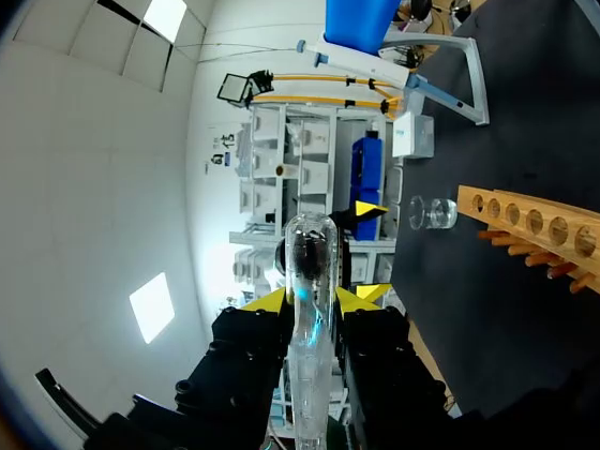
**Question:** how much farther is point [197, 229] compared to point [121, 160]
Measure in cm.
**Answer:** 117 centimetres.

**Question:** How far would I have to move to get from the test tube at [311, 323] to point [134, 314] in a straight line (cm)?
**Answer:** 229 centimetres.

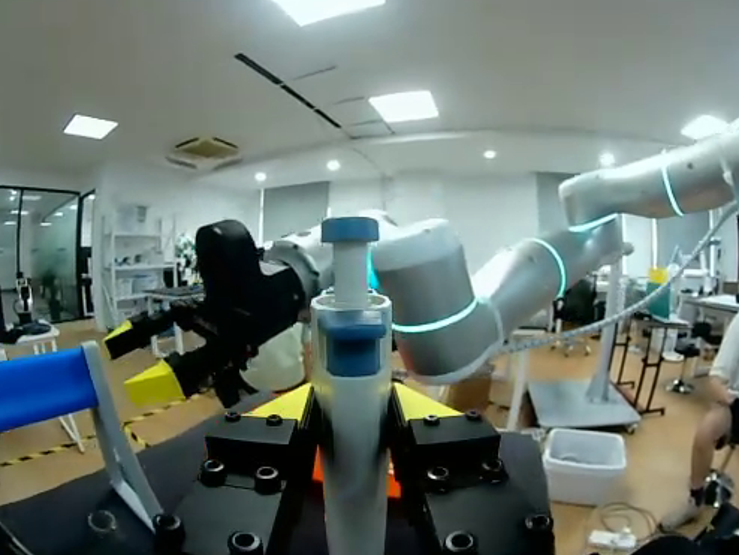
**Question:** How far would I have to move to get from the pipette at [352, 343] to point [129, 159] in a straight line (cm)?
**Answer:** 523 centimetres.

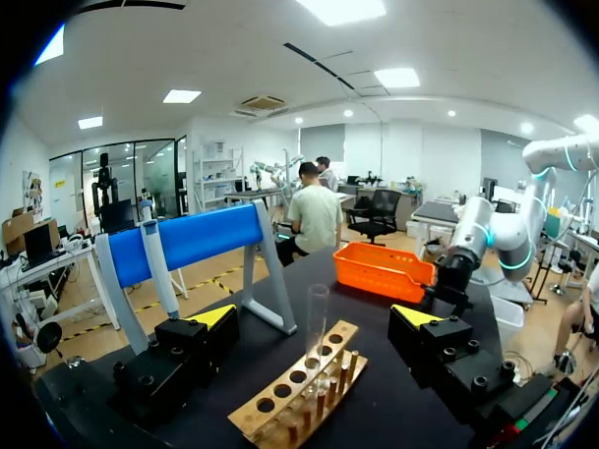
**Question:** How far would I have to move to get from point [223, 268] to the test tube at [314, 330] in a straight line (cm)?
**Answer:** 237 centimetres.

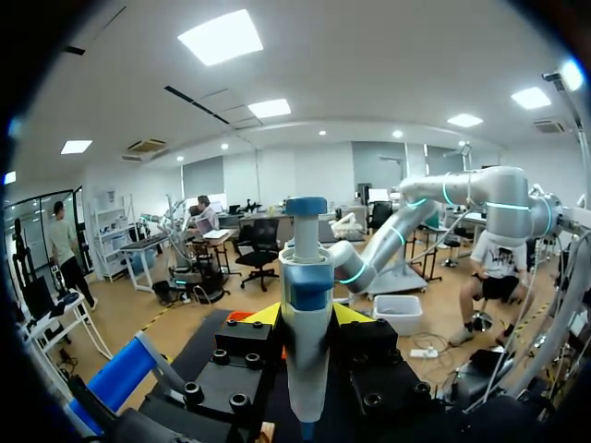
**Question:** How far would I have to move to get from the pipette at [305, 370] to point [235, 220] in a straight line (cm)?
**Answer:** 509 centimetres.

